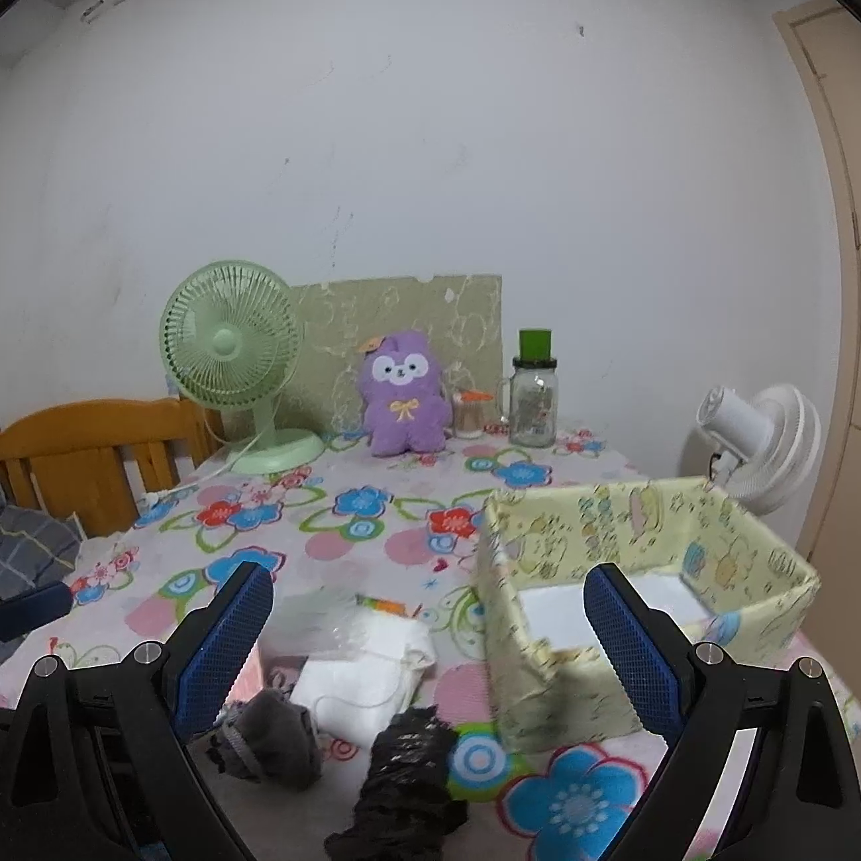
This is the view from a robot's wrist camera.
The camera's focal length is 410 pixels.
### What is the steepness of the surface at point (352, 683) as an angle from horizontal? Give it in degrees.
About 20 deg

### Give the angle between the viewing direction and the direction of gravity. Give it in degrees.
About 72 deg

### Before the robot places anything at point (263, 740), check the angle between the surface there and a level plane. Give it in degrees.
About 35 deg

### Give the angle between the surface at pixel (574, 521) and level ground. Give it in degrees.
About 84 deg

